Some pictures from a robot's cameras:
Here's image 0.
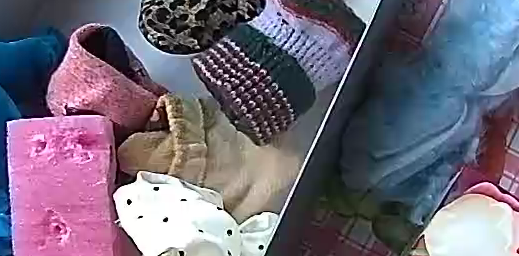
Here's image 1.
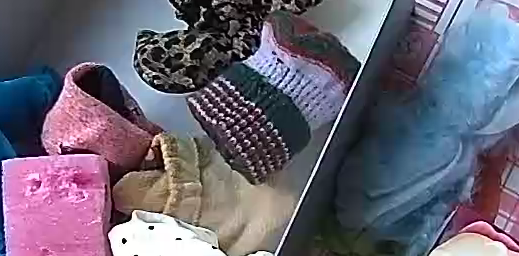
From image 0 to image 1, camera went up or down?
Up

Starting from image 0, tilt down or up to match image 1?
Up

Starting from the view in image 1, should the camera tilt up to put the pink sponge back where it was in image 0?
No

